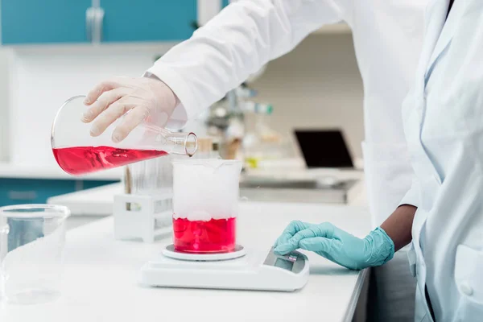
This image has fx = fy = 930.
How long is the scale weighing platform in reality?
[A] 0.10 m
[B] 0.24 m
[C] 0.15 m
B
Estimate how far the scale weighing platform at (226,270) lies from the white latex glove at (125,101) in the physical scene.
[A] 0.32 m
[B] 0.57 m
A
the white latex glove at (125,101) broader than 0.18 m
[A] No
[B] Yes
A
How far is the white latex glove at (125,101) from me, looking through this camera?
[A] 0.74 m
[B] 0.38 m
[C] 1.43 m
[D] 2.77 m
C
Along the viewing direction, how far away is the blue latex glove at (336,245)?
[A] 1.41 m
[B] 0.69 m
A
